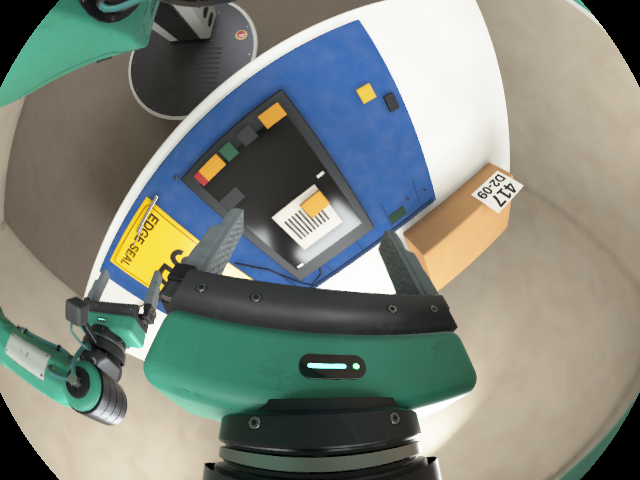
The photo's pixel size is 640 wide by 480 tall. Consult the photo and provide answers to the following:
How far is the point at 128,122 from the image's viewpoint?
706 millimetres

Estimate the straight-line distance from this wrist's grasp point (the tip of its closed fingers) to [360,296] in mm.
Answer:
93

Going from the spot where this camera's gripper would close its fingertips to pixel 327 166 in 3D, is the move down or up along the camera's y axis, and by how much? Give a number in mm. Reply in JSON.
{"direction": "up", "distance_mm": 163}

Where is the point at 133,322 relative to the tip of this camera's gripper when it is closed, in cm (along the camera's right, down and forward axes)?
(-23.9, 11.5, 2.4)

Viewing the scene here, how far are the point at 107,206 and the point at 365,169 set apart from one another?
156.0 centimetres

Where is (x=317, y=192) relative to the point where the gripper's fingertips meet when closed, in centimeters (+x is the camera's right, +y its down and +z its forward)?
(-0.2, -10.3, 32.7)

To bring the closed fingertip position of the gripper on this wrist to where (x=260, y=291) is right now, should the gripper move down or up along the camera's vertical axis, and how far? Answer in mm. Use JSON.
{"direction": "down", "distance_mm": 26}

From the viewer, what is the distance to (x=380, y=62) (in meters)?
0.36

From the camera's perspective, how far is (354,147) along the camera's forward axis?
47.5 cm

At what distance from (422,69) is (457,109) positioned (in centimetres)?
18.5

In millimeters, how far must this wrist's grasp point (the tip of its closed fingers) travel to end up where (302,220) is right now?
373

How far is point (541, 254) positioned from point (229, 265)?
233.1cm

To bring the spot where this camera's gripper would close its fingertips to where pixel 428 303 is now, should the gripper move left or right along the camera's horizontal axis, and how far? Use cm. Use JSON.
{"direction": "right", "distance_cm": 5.1}

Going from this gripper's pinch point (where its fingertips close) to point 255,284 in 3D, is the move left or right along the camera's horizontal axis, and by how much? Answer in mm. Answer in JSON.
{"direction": "left", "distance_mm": 19}

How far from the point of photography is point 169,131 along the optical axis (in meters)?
0.84

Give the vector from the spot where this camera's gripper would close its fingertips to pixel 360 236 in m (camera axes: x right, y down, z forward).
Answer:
(0.126, -0.003, 0.468)

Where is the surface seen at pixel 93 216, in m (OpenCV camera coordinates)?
(-1.570, -0.163, 0.872)

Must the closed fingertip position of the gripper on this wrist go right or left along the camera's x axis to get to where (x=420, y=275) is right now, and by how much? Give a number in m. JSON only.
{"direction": "right", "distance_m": 0.065}

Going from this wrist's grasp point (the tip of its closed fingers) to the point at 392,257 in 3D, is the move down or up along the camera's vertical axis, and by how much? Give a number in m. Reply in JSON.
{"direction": "down", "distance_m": 0.020}

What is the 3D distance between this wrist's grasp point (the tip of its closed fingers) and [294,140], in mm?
326
